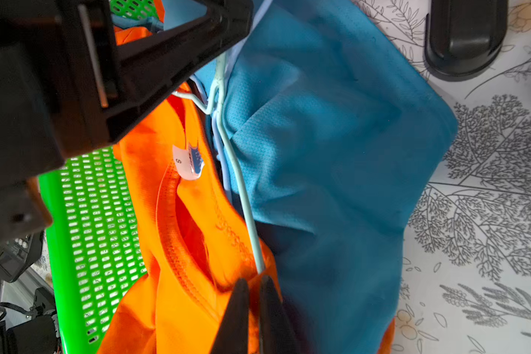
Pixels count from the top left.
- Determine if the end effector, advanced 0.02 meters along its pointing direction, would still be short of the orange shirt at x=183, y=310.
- yep
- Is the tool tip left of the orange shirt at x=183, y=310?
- nope
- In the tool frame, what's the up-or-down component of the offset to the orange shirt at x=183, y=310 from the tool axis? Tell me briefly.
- Go 0.070 meters down.
